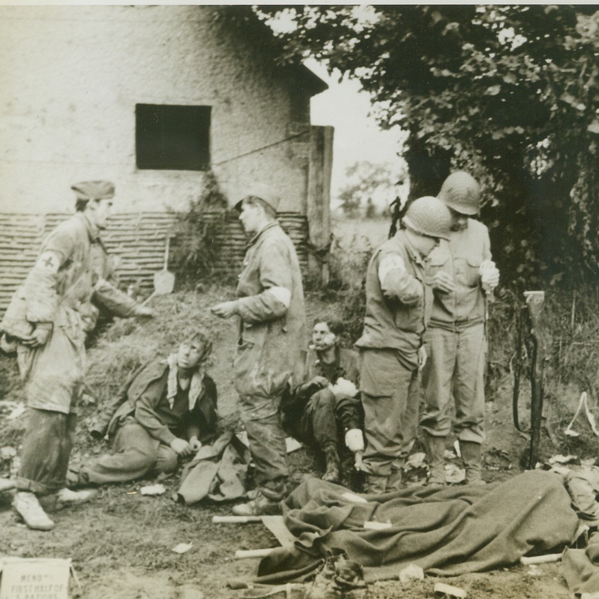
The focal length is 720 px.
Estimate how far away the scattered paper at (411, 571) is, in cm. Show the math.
Edge pixels: (398, 576), (425, 576)
True span ≈ 15.0 cm
Span in pixels = 425 - 398 = 27 px
Depth = focal length * true span / span in pixels = 720 * 15.0 / 27 = 400.0 cm
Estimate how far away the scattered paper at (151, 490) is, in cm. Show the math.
Edge pixels: (139, 491), (166, 489)
True span ≈ 17.2 cm
Span in pixels = sqrt((166 - 139)^2 + (491 - 489)^2) = 27 px
Depth = focal length * true span / span in pixels = 720 * 17.2 / 27 = 458.7 cm
